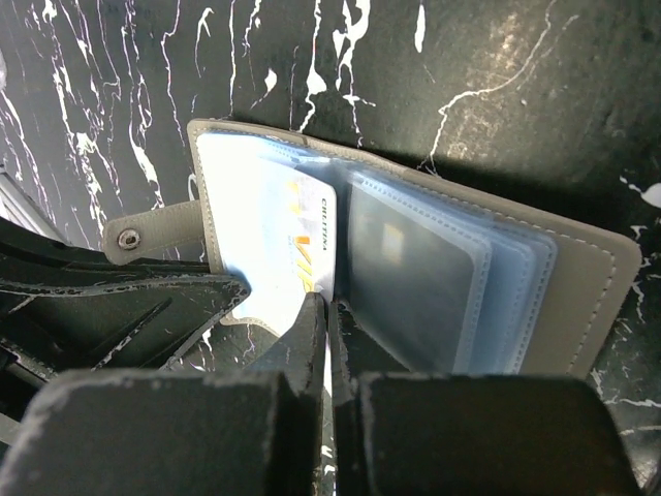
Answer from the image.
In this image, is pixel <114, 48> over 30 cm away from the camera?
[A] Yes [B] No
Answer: [B]
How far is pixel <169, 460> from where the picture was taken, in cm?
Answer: 3.0 cm
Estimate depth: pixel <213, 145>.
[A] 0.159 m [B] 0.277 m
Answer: [A]
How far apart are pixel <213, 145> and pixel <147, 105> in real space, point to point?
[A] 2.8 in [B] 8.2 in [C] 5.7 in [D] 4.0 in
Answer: [A]
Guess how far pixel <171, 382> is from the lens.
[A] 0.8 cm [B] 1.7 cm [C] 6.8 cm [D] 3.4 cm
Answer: [D]
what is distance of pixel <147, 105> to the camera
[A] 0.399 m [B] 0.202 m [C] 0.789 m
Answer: [B]
